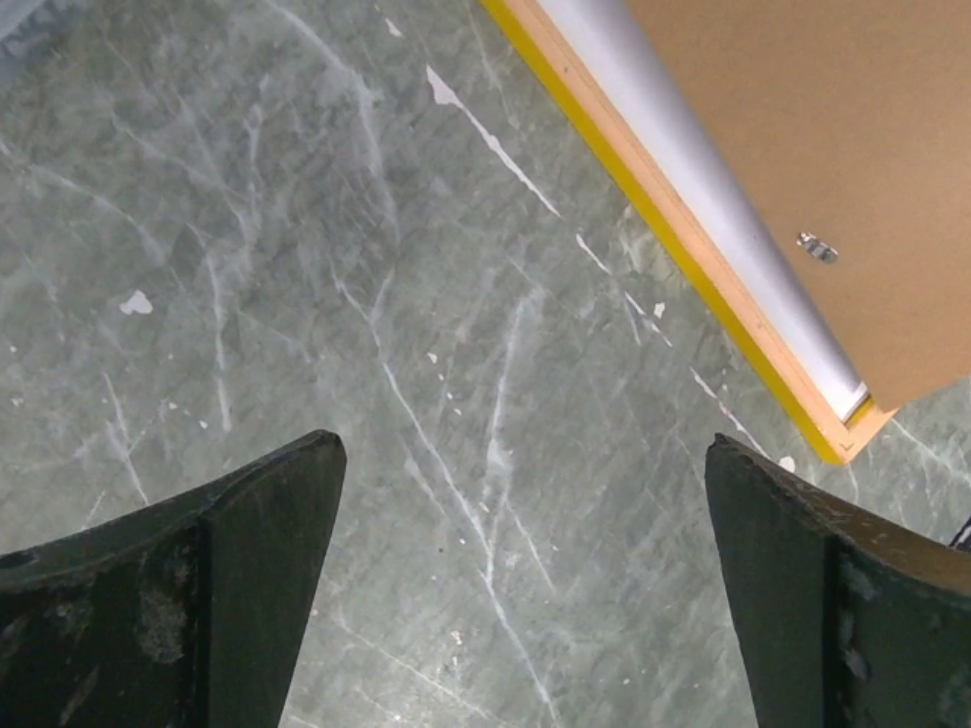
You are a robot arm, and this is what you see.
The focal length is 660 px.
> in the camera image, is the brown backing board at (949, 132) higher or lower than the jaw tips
Higher
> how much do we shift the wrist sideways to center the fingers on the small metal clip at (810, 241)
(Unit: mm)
Right 145 millimeters
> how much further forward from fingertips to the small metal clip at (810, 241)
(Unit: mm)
193 millimeters
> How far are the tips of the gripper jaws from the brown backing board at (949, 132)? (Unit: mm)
262 millimeters
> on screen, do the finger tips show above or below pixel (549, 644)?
Above
